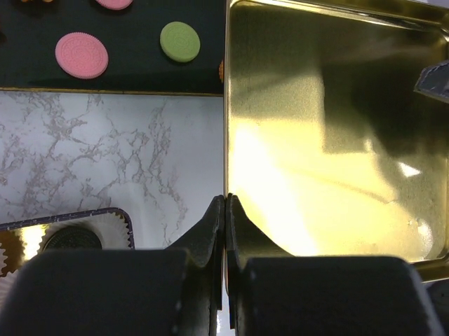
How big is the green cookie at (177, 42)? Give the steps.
Actual size: about 4.5 cm
Opposite edges: (160, 42), (200, 42)
Size in pixels = 200 - 160 = 40 px
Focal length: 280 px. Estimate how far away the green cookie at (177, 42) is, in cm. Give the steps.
Distance = focal length * actual size / size in pixels = 280 * 4.5 / 40 = 31.5 cm
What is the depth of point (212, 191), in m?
0.310
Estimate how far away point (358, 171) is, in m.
0.174
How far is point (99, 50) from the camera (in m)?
0.265
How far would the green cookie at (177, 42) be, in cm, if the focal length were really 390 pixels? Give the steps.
Distance = focal length * actual size / size in pixels = 390 * 4.5 / 40 = 43.9 cm
